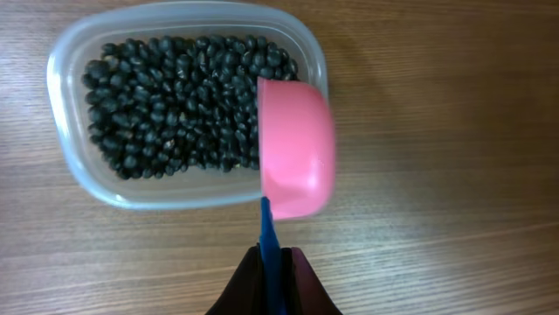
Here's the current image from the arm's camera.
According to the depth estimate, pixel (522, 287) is 0.346 metres from the camera.
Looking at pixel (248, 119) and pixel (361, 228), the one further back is pixel (361, 228).
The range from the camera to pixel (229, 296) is 0.062 metres.
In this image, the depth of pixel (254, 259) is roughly 0.081 metres.
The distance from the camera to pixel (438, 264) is 0.319 metres.
